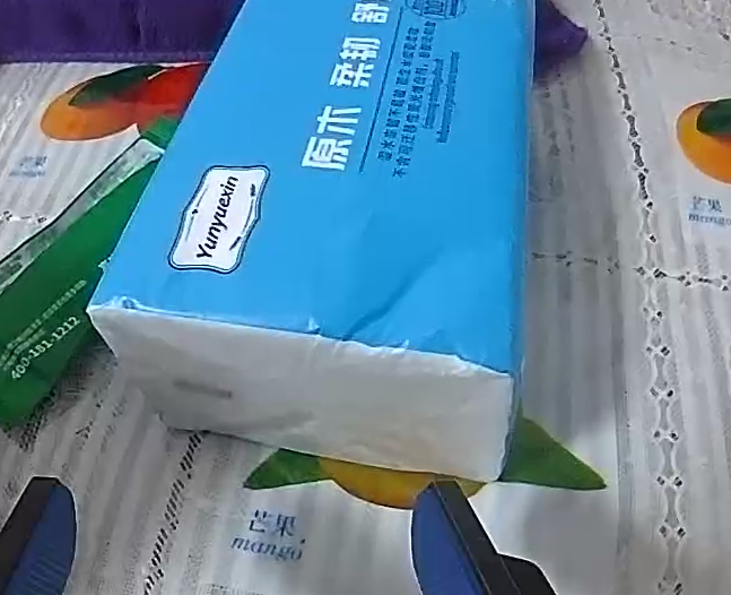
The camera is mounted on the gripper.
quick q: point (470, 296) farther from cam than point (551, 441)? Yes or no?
no
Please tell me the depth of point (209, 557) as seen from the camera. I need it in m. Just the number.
0.155
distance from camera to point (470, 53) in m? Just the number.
0.168
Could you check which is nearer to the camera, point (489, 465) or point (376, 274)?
point (376, 274)
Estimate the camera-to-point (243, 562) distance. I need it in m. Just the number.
0.154
